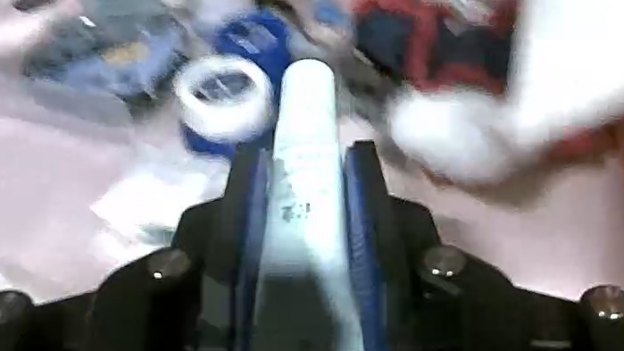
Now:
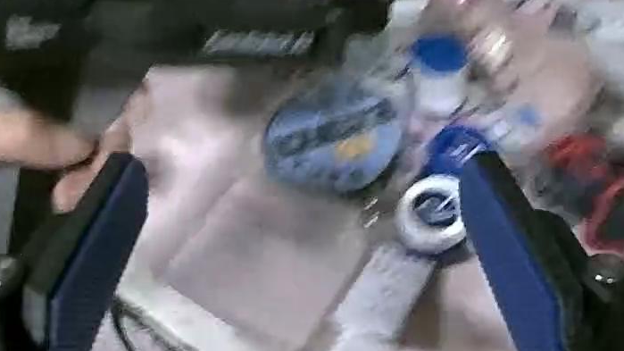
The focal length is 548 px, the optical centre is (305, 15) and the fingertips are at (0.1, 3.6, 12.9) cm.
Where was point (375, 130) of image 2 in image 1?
[148, 40]
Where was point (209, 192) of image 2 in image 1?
out of view
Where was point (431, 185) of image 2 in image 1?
[216, 66]
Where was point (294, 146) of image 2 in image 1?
[56, 62]
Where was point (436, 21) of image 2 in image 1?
out of view
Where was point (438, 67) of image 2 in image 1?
out of view
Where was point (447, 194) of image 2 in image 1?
[240, 74]
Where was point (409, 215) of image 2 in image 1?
[191, 97]
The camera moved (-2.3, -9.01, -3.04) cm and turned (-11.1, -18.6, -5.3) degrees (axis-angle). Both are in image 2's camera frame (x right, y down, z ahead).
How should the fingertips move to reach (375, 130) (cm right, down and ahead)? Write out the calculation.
Match in image 1: (148, 40)
Lens distortion: small
With the camera's turn undone = (148, 40) rotated by (11.1, 18.6, 5.3) degrees = (333, -73)
Disparity in y = -73 - 130 = -203 px
Pixels from centre = -73 - 15 = -88 px
Depth = (focal length * move down - pixels from centre * move ahead) / disparity = (548 * (-9.01) - (-88) * (-3.04)) / (-203) = (-4937.48 - 267.52) / (-203) = -5205 / (-203) = 25.6 cm
Right of the camera = (x - centre x) * depth / focal length = (375 - 305) * 25.6 / 548 = 3.3 cm
Down from the camera = (y - centre y) * depth / focal length = (130 - 15) * 25.6 / 548 = 5.4 cm
From the fingertips = (right, down, depth) - fingertips = (3.3, 5.4, 25.6) - (0.1, 3.6, 12.9) = (3.2, 1.8, 12.7) cm
Would the fingertips close on that exact spot? no
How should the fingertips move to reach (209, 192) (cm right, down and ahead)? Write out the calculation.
Match in image 1: out of view, so can't triangulate
Depth by eye ≈ 25.9 cm
Right of the camera ≈ -4.8 cm
Down from the camera ≈ 8.8 cm
From the fingertips = (right, down, depth) - fingertips = (-4.8, 8.8, 25.9) - (0.1, 3.6, 12.9) = (-4.9, 5.2, 13.0) cm
Would the fingertips close on that exact spot? no
